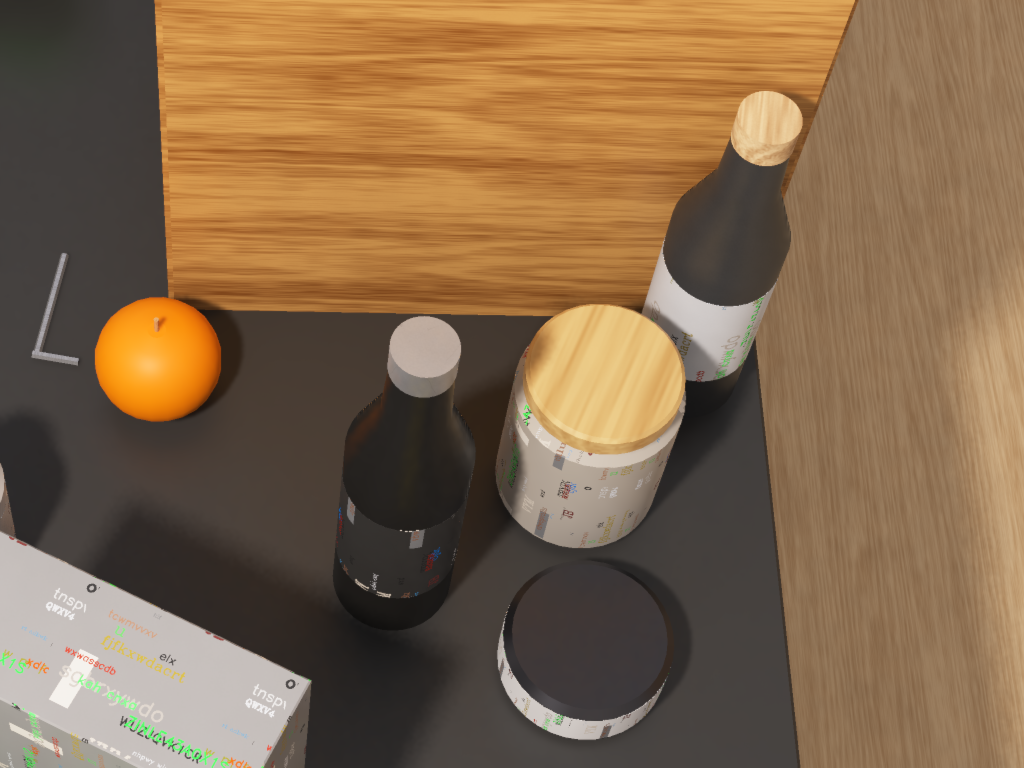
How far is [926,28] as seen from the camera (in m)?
2.21

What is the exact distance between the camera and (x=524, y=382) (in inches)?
42.46

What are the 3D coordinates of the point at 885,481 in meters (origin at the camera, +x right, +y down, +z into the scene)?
(0.326, 0.085, 1.954)

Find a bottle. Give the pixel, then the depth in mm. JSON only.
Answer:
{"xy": [405, 484], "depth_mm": 995}

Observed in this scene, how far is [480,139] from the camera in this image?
107.9 cm

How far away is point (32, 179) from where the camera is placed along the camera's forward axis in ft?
4.05

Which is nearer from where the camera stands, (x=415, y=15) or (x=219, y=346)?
(x=415, y=15)

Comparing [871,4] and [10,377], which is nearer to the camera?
[10,377]

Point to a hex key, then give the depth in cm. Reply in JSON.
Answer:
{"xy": [48, 316], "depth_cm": 118.8}

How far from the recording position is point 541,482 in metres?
1.10

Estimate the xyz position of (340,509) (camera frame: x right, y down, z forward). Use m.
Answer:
(-0.081, 0.059, 1.058)

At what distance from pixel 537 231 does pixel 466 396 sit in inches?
4.05

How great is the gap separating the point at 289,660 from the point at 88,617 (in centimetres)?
23.0

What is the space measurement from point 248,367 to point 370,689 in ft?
0.63

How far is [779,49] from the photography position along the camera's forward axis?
1.03m

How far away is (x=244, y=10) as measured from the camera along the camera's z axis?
987 millimetres

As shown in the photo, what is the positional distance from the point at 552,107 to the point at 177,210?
201 millimetres

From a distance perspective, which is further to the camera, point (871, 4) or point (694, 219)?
point (871, 4)

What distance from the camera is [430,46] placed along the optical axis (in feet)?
3.33
